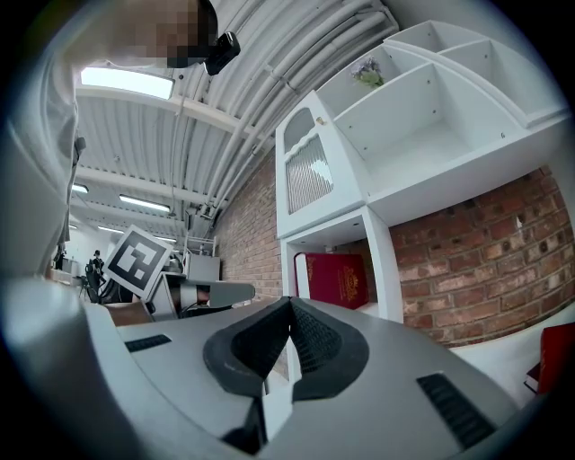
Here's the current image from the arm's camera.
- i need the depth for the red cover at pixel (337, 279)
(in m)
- Estimated at 0.342 m.
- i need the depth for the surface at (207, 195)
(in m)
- Estimated at 2.241 m.
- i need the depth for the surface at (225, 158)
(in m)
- Estimated at 1.510 m.
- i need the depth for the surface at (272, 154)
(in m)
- Estimated at 1.454 m.
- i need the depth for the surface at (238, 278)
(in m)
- Estimated at 1.544 m.
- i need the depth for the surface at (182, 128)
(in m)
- Estimated at 1.331 m.
